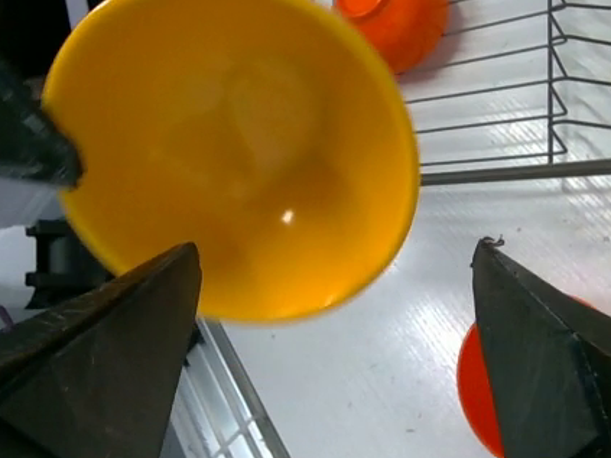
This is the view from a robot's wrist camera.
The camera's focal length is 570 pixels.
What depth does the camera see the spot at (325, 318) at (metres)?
~0.524 metres.
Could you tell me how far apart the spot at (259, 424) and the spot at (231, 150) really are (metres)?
~0.403 metres.
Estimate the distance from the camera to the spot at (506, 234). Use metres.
~0.437 metres.
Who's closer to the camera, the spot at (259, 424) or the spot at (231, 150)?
The spot at (231, 150).
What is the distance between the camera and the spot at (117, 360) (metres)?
~0.106 metres.
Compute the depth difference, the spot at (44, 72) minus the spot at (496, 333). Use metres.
~0.123 metres.
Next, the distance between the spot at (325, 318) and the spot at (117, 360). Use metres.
~0.426 metres.
